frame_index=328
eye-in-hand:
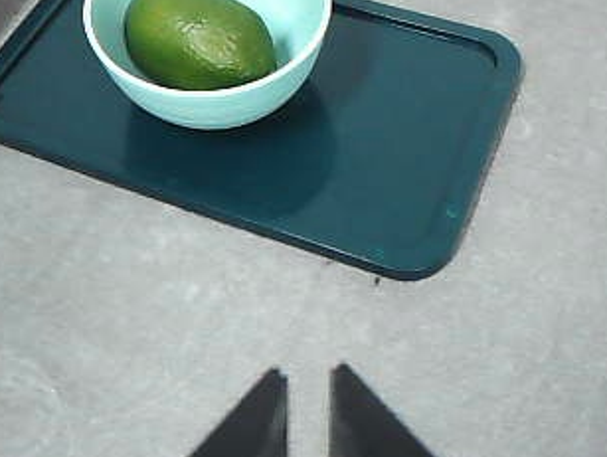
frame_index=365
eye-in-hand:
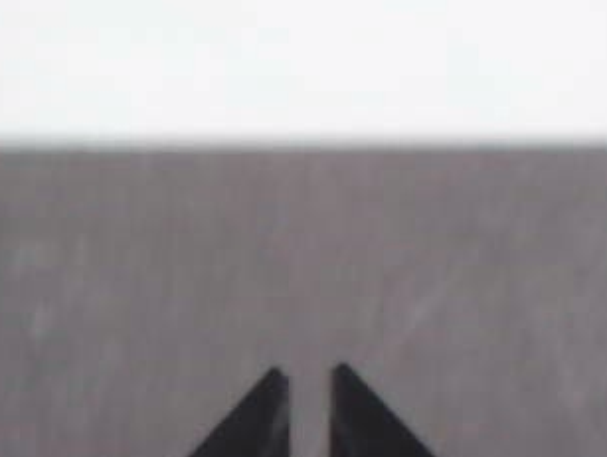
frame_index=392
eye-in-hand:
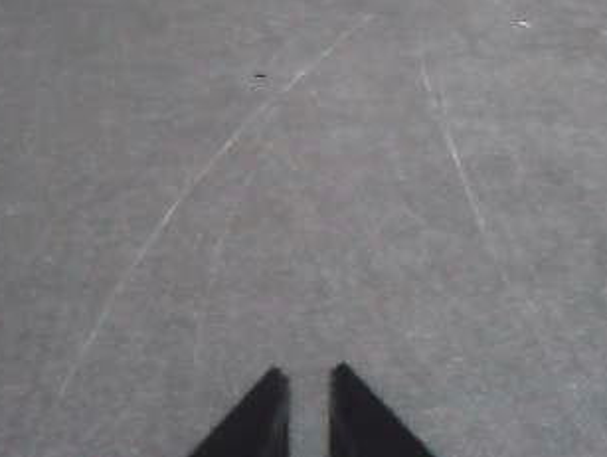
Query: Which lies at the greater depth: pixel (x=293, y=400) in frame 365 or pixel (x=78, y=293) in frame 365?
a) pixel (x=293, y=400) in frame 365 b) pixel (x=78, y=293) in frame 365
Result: b
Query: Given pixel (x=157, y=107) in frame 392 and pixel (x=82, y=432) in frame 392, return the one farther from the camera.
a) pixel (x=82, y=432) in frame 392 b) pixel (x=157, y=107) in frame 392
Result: b
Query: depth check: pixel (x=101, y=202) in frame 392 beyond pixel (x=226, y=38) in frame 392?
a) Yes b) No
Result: b
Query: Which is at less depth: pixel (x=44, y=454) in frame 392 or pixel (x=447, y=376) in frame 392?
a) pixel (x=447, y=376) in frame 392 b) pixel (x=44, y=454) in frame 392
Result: b
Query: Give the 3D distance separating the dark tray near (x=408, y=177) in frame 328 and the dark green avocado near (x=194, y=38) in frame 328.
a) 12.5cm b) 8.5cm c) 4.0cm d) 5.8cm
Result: a
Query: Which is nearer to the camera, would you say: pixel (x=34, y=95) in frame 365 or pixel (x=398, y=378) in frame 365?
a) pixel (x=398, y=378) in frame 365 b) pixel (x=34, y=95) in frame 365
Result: a
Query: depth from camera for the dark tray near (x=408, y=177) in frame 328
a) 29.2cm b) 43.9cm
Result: b
